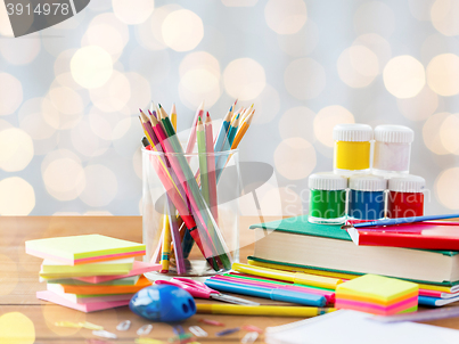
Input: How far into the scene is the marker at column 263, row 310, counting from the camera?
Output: About 63.1 cm from the camera.
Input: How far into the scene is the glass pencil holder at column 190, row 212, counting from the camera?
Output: About 71.4 cm from the camera.
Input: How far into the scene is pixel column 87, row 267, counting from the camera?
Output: About 63.3 cm from the camera.
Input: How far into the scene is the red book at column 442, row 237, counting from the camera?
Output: About 66.5 cm from the camera.
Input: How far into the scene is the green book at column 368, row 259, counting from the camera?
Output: About 69.5 cm from the camera.
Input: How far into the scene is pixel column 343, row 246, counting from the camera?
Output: About 70.5 cm from the camera.
